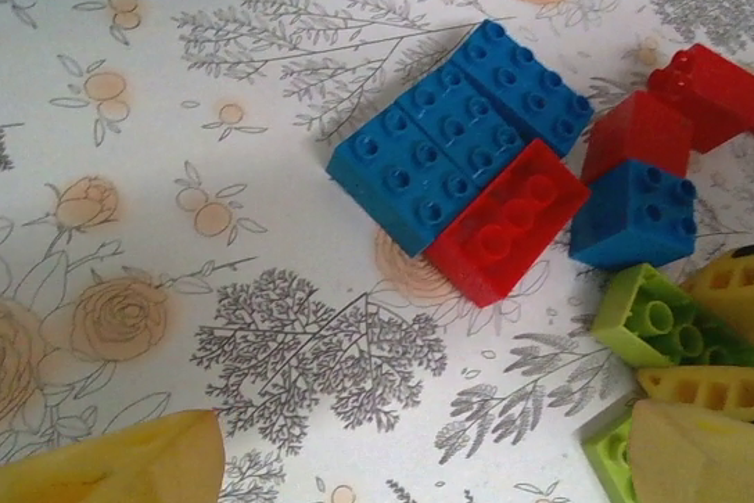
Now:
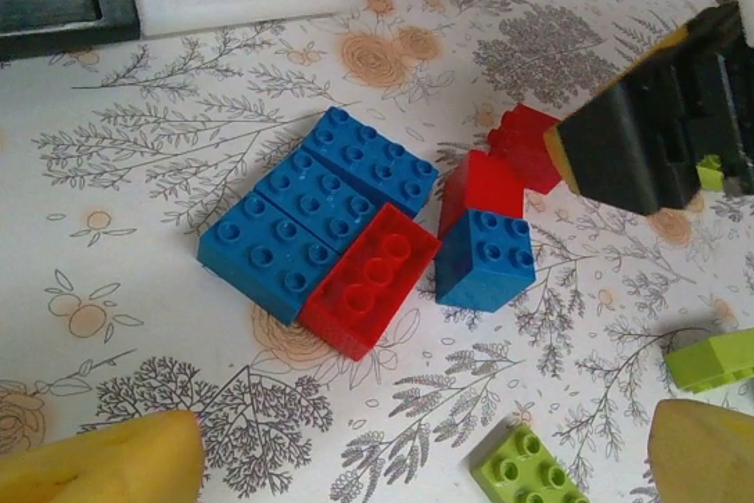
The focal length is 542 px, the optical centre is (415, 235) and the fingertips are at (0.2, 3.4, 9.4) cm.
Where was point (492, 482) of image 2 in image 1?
[605, 461]
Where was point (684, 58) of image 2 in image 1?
out of view
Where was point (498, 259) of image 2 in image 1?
[658, 223]
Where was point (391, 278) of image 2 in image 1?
[531, 224]
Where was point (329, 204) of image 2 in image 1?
[474, 131]
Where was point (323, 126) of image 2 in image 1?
[476, 41]
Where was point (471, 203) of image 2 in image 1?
[631, 152]
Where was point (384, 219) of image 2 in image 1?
[531, 157]
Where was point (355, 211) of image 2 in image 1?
[501, 143]
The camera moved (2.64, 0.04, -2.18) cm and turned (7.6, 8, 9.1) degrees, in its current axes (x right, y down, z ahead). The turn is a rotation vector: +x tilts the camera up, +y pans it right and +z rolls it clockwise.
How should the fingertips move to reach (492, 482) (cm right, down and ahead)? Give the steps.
Match in image 1: (605, 461)
Lens distortion: small
With the camera's turn undone = (605, 461) rotated by (-7.6, -8, -9.1) degrees = (572, 510)
Shift in x = 572 - 492 = 80 px
Pixels from centre = 572 - 415 = 157 px
Depth = (focal length * move right - pixels from centre * move ahead) / shift = (542 * 2.64 - 157 * (-2.18)) / 80 = (1430.88 - (-342.26)) / 80 = 1773.14 / 80 = 22.2 cm
Right of the camera = (x - centre x) * depth / focal length = (492 - 415) * 22.2 / 542 = 3.2 cm
Down from the camera = (y - centre y) * depth / focal length = (482 - 235) * 22.2 / 542 = 10.1 cm
Offset = (right, down, depth) - fingertips = (3.2, 10.1, 22.2) - (0.2, 3.4, 9.4) = (3.0, 6.7, 12.8) cm
Between the fingers? no
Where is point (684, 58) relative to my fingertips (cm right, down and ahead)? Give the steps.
Match in image 1: out of view, so can't triangulate
Estimated depth: about 20.0 cm
Right of the camera = (x - centre x) * depth / focal length = (684 - 415) * 20.0 / 542 = 9.9 cm
Down from the camera = (y - centre y) * depth / focal length = (58 - 235) * 20.0 / 542 = -6.5 cm
Offset = (right, down, depth) - fingertips = (9.9, -6.5, 20.0) - (0.2, 3.4, 9.4) = (9.7, -9.9, 10.6) cm
Between the fingers? no
